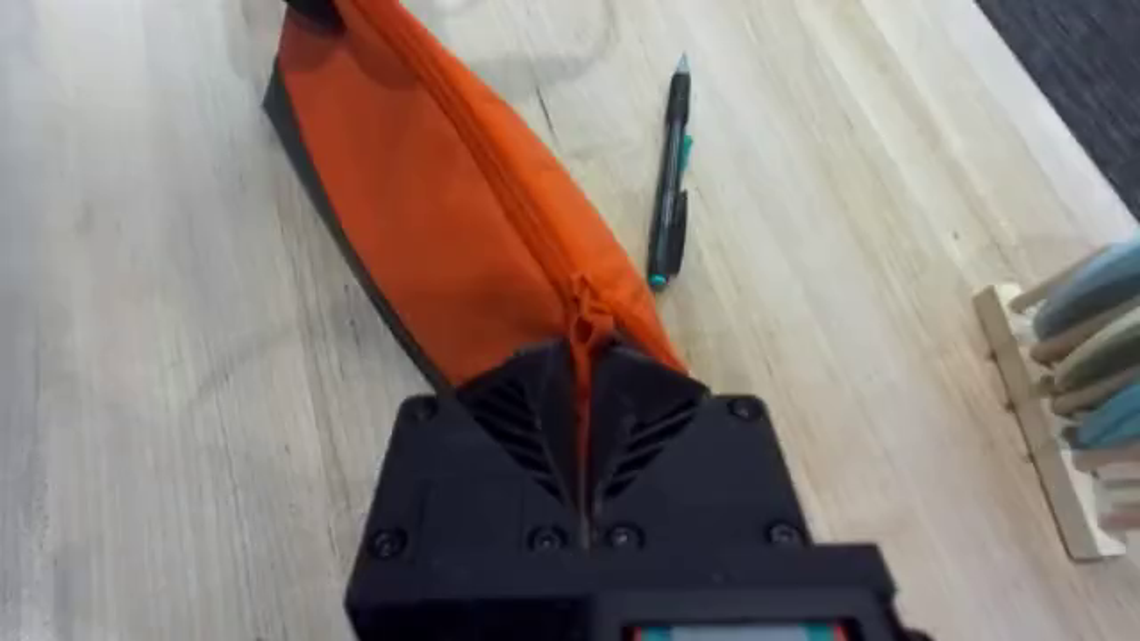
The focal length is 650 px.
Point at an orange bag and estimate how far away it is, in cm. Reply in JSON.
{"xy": [485, 250], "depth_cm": 21.6}
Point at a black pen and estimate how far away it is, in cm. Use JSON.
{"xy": [670, 205], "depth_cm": 31.7}
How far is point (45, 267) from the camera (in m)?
0.263
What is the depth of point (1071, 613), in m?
0.272
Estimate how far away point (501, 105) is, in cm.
22.9
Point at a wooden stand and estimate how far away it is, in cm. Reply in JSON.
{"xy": [1078, 501], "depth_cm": 27.6}
